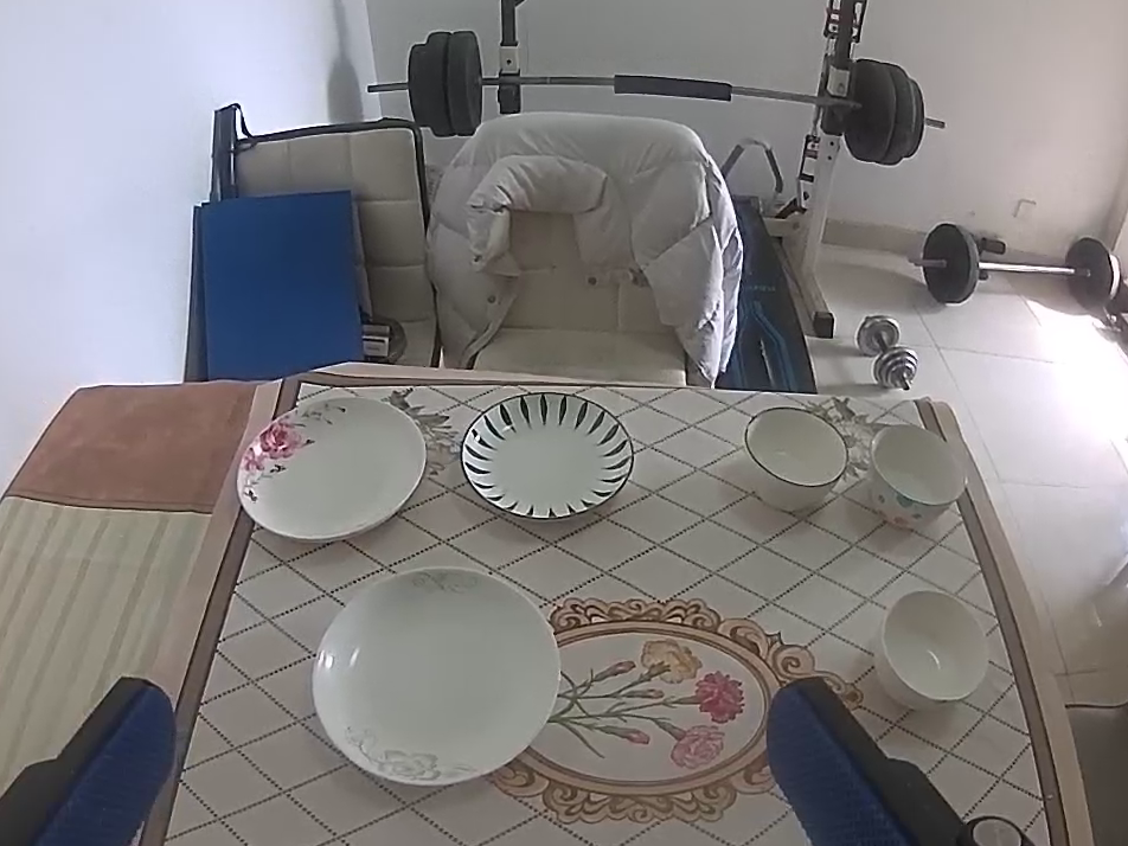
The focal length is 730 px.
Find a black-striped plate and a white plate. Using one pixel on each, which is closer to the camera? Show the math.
Black-striped plate: at (548, 456), depth ≈ 79.1 cm
White plate: at (437, 675), depth ≈ 62.3 cm
Compare the depths: 62.3 < 79.1
Answer: white plate
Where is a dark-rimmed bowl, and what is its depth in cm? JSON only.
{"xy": [796, 456], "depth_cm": 74.2}
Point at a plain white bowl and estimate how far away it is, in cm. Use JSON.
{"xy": [933, 646], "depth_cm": 58.1}
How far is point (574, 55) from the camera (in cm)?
208.9
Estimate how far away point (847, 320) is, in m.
2.090
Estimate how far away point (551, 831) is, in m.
0.520
